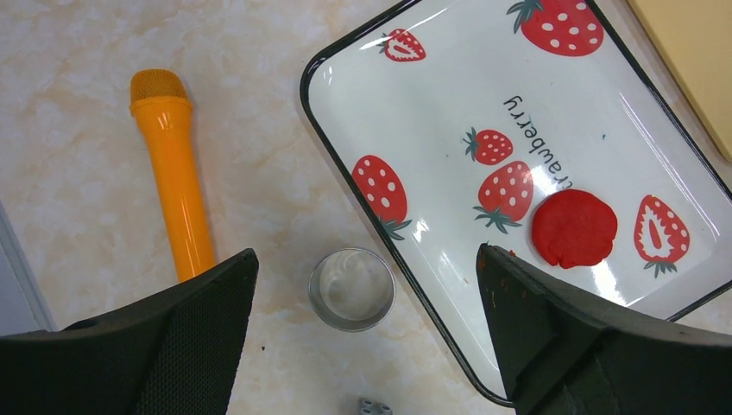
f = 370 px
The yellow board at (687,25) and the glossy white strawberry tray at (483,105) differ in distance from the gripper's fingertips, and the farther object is the yellow board.
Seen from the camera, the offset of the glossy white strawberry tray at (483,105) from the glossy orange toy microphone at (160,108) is 0.28m to the right, 0.01m up and 0.03m forward.
